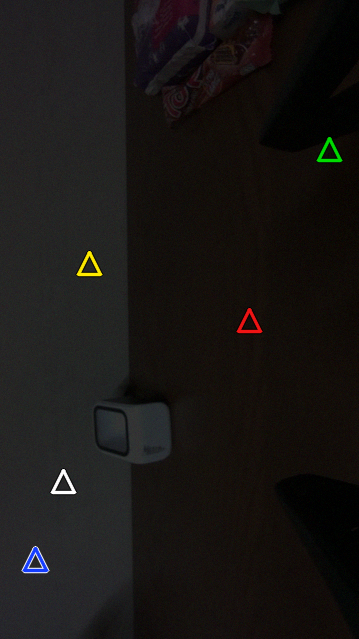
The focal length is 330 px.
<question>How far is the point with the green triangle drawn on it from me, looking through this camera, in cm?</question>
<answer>25.4</answer>
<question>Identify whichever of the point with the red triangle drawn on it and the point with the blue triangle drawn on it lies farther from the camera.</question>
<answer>point with the blue triangle drawn on it</answer>
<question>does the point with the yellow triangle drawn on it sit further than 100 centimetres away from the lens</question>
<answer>no</answer>
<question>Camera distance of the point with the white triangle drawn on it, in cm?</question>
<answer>58.0</answer>
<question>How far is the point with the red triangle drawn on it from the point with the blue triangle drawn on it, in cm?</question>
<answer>57.9</answer>
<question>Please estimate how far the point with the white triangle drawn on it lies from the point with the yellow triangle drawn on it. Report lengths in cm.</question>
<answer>39.5</answer>
